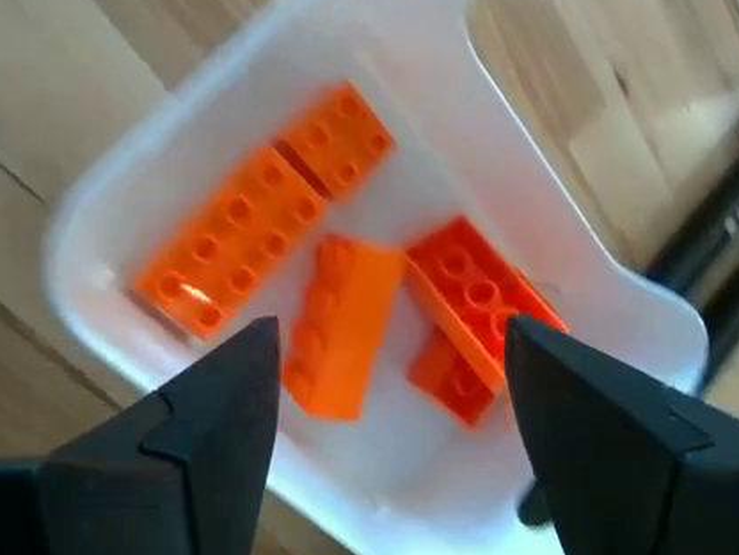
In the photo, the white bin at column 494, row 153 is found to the right of the gripper.
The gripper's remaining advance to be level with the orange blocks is 8.4cm.
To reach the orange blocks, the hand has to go left.
